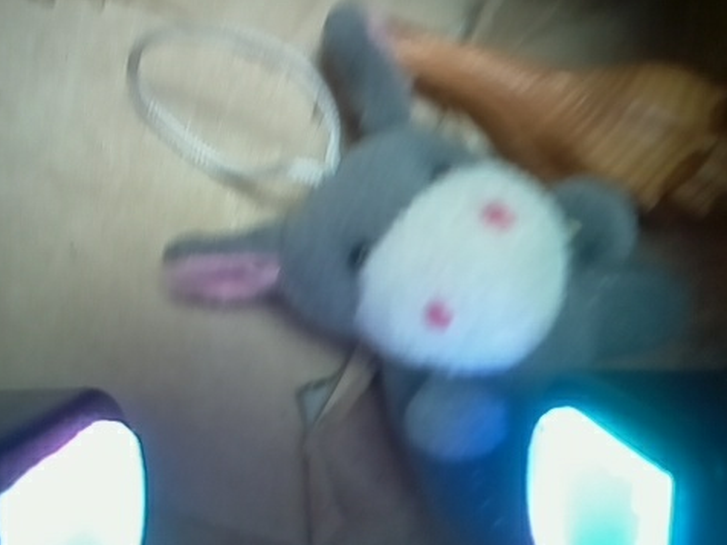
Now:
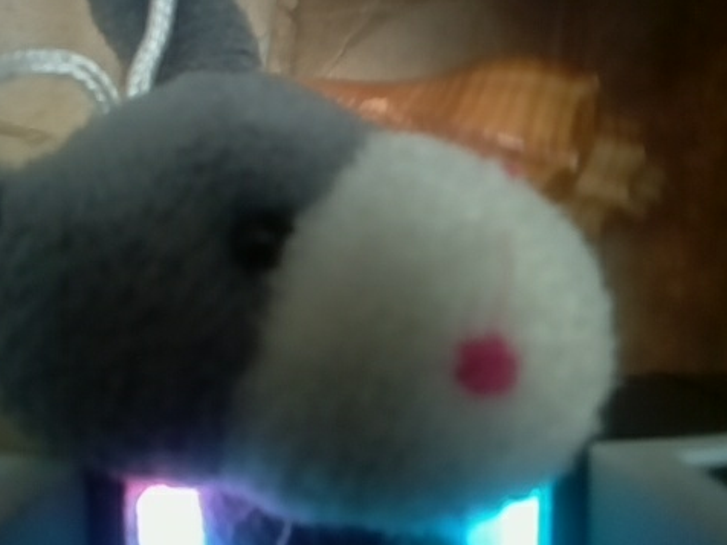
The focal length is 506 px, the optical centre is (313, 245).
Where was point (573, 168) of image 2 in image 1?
[704, 152]
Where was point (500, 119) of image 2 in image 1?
[661, 101]
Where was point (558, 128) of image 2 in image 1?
[702, 115]
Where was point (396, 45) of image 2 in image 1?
[563, 47]
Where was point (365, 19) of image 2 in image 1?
[544, 23]
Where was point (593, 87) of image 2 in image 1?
[725, 93]
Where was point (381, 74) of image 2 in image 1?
[549, 66]
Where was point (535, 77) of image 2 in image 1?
[688, 77]
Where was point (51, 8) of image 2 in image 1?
out of view
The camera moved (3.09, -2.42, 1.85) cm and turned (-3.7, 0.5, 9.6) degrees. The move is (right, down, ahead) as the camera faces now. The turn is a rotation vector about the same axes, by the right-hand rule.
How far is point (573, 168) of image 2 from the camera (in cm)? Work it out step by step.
Same point in image 1: (704, 152)
Lens distortion: too large to triangulate
Depth by eye ≈ 6.5 cm
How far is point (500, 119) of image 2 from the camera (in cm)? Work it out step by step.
Same point in image 1: (661, 101)
Lens distortion: too large to triangulate
Depth by eye ≈ 6.5 cm
